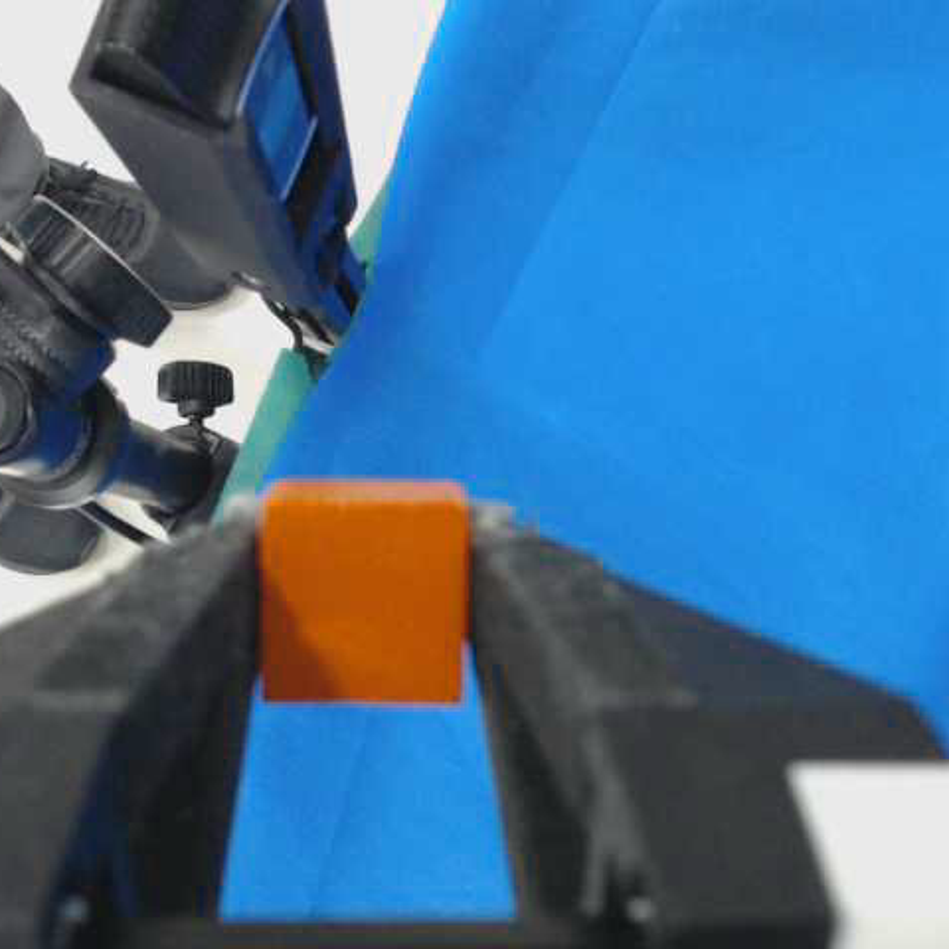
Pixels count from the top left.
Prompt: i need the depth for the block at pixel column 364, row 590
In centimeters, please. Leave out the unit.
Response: 14.1

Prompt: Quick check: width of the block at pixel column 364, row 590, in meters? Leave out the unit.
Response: 0.023

